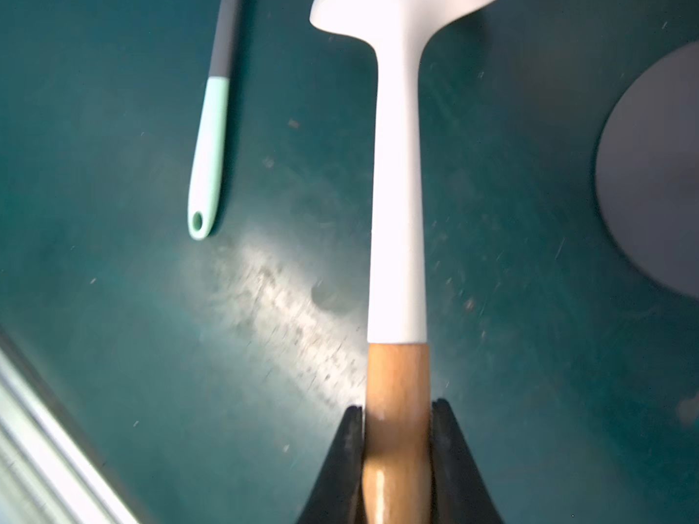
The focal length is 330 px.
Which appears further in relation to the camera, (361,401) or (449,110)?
(361,401)

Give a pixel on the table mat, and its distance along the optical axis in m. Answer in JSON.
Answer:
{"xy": [279, 293], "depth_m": 0.244}

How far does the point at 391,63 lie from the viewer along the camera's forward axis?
0.104 m

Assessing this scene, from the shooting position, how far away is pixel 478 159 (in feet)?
0.650

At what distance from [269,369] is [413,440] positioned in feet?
0.634

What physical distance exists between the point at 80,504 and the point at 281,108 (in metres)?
0.338

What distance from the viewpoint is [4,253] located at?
314mm

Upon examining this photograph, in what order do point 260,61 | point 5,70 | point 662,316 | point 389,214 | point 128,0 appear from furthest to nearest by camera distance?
point 5,70, point 128,0, point 260,61, point 662,316, point 389,214

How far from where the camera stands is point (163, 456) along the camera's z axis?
0.283 metres

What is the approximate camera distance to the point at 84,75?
0.276m

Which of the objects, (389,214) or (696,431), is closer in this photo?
(389,214)

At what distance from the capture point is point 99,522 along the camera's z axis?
0.991 feet

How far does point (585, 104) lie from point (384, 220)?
179mm

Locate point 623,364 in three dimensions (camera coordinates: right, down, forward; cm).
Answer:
(16.5, 5.8, 18.5)

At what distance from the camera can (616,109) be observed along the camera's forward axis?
0.564 feet

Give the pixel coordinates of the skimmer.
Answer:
(396, 192)

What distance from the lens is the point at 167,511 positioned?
11.28 inches

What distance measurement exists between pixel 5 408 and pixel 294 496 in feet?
0.864

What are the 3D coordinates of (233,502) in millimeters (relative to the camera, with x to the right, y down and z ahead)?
(-84, 166, 268)
